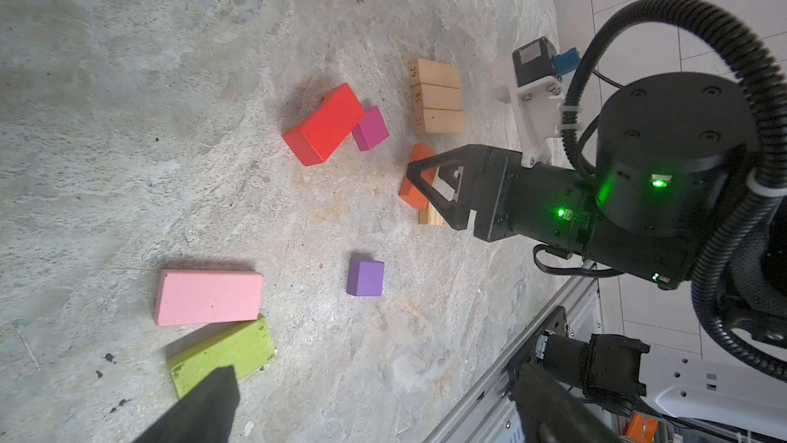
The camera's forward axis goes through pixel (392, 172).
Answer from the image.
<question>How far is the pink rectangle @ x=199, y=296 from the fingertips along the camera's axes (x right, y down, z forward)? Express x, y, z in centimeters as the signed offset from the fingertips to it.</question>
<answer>(-10.9, 0.8, 10.9)</answer>
